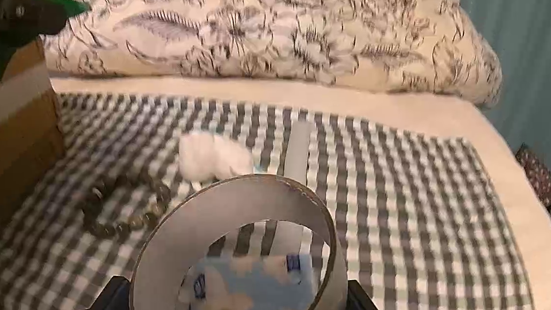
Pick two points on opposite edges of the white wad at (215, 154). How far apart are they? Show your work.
Real size ≈ 6.2 cm
Endpoints: (176, 159), (248, 151)
Size in pixels = √((248 − 176)² + (159 − 151)²) = 72 px
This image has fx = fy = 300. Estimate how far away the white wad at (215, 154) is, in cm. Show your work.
Depth = focal length × real size / size in pixels = 300 × 6.2 / 72 = 25.8 cm
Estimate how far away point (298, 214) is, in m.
0.12
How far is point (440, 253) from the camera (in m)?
0.21
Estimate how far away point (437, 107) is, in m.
0.40
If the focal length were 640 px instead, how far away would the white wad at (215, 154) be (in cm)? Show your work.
Depth = focal length × real size / size in pixels = 640 × 6.2 / 72 = 55.1 cm
